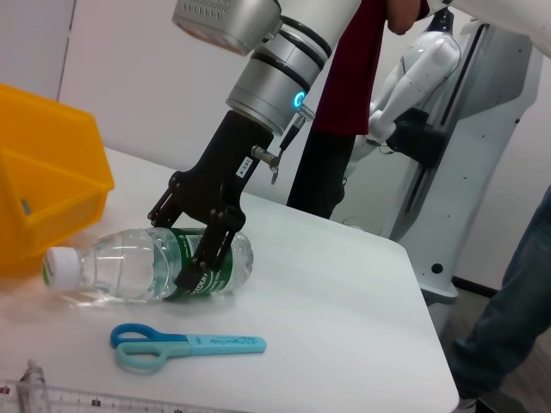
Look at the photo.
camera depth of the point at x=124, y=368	14.1 in.
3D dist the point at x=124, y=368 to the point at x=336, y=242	17.0 in.
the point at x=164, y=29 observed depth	31.7 in.
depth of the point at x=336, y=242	29.2 in.
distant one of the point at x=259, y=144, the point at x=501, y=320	The point at x=501, y=320.
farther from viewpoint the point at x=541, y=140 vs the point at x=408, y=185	The point at x=541, y=140.
